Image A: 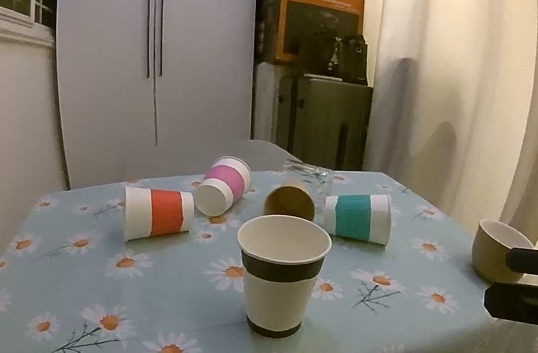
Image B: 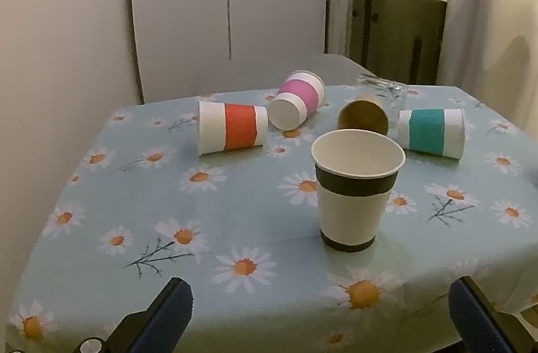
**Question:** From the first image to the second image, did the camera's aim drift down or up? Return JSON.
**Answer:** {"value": "down"}

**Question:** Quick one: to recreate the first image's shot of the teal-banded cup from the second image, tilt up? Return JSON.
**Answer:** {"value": "yes"}

